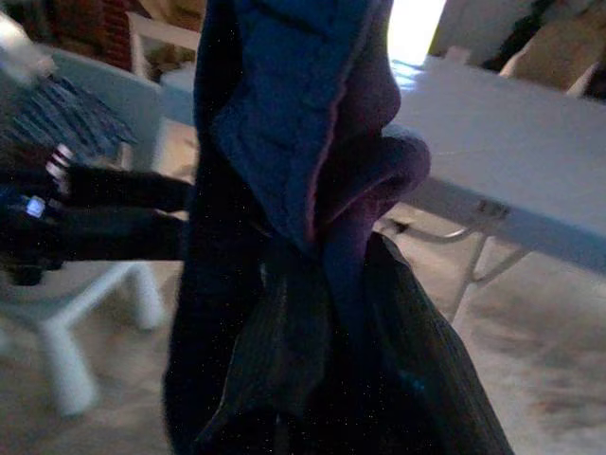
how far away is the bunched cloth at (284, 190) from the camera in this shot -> roughly 7.2 cm
